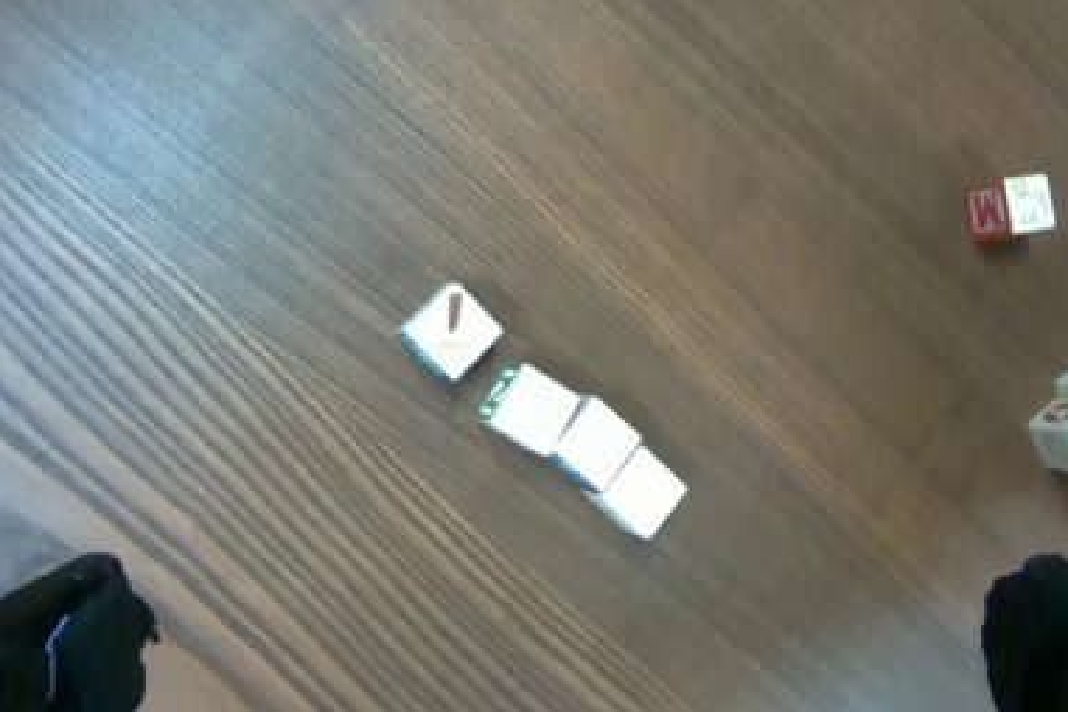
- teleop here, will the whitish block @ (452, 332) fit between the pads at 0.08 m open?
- Yes
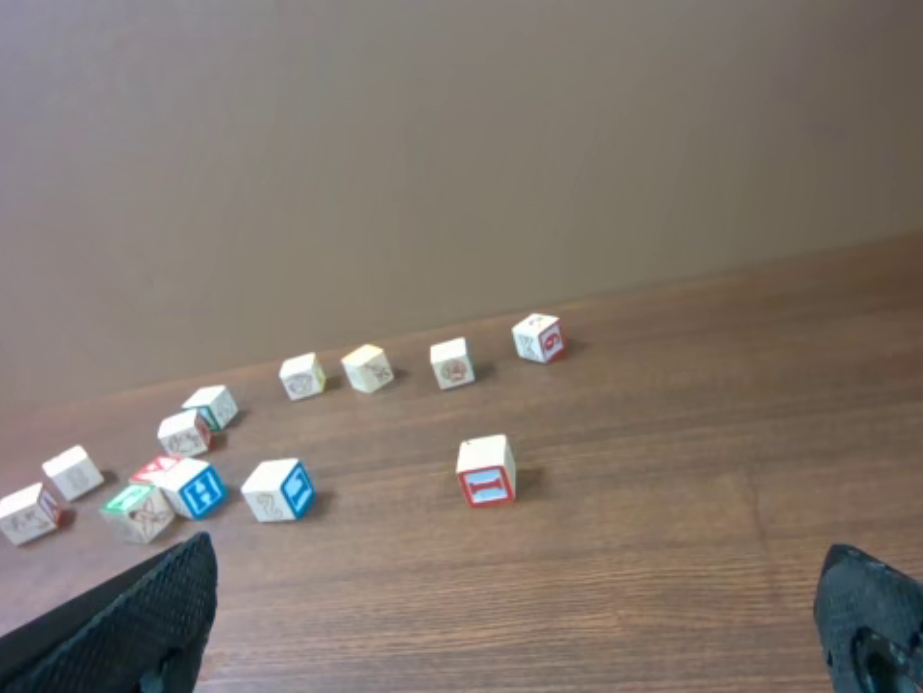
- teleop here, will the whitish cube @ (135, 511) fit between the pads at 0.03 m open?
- No
